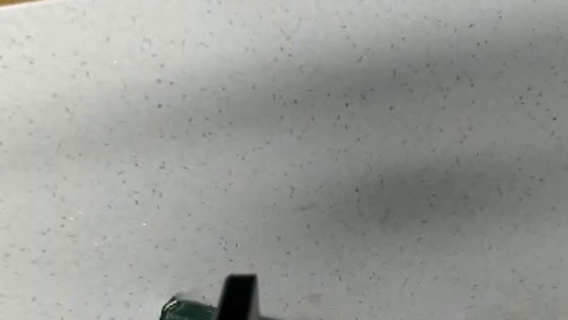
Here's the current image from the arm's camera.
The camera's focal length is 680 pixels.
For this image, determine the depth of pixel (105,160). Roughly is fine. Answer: 45cm
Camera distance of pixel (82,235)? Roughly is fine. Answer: 46cm
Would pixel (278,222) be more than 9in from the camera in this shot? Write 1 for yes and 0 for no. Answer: 1
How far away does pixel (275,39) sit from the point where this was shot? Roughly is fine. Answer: 44cm
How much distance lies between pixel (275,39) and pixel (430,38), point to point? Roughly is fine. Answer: 10cm
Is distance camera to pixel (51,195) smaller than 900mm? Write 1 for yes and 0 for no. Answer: 1
